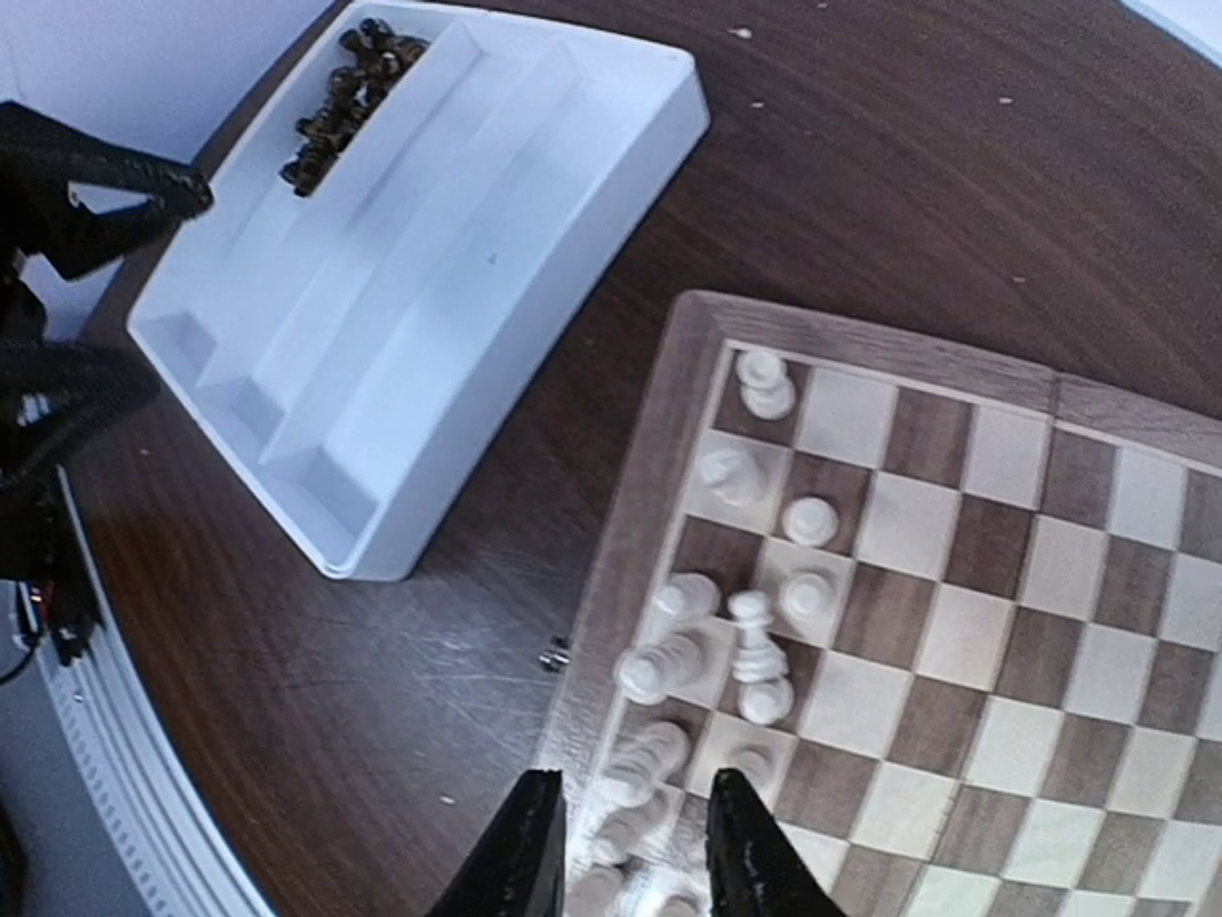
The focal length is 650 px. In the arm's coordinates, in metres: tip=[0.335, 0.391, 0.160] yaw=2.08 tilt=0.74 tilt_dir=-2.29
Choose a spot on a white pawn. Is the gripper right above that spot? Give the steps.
White pawn: pixel (655, 669)
Where the gripper would land: (735, 709)
Gap right in the picture: about -0.014 m
Gap up in the picture: about 0.017 m
Picture right, in the arm's axes = (cos(yaw), sin(yaw)) = (cos(2.08), sin(2.08)) = (-0.487, 0.873)
Picture up, in the arm's axes = (-sin(yaw), cos(yaw)) = (-0.873, -0.487)
Move = gap right * picture right + gap up * picture up = -0.014 * (-0.487, 0.873) + 0.017 * (-0.873, -0.487) = (-0.008, -0.021) m
Target = tip + move = (0.335, 0.391) + (-0.008, -0.021) = (0.327, 0.370) m
Length of the move = sqrt((-0.008)^2 + (-0.021)^2) = 0.022 m
Lined up (within 0.02 m)? 0.022 >= 0.02, so no
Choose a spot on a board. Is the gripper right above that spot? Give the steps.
Board: pixel (999, 744)
Where the gripper would land: (735, 709)
Gap right in the picture: about 0.089 m
Gap up in the picture: about -0.019 m
Picture right, in the arm's axes = (cos(yaw), sin(yaw)) = (cos(2.08), sin(2.08)) = (-0.487, 0.873)
Picture up, in the arm's axes = (-sin(yaw), cos(yaw)) = (-0.873, -0.487)
Move = gap right * picture right + gap up * picture up = 0.089 * (-0.487, 0.873) + (-0.019) * (-0.873, -0.487) = (-0.027, 0.087) m
Target = tip + move = (0.335, 0.391) + (-0.027, 0.087) = (0.308, 0.478) m
Length of the move = sqrt((-0.027)^2 + 0.087^2) = 0.091 m
Lined up (within 0.02 m)? 0.091 >= 0.02, so no
